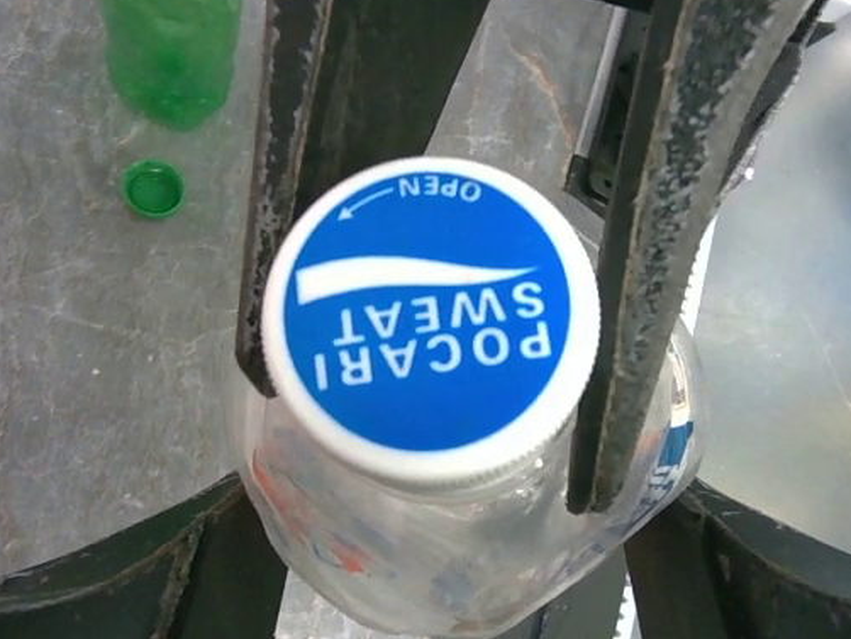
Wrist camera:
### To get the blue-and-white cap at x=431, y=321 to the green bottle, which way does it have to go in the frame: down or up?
up

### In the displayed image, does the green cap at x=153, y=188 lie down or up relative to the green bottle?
down

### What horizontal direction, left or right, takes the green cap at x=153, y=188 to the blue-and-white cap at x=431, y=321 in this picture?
right

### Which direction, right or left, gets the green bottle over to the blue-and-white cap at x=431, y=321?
right

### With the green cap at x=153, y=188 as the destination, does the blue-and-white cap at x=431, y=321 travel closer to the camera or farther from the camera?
farther

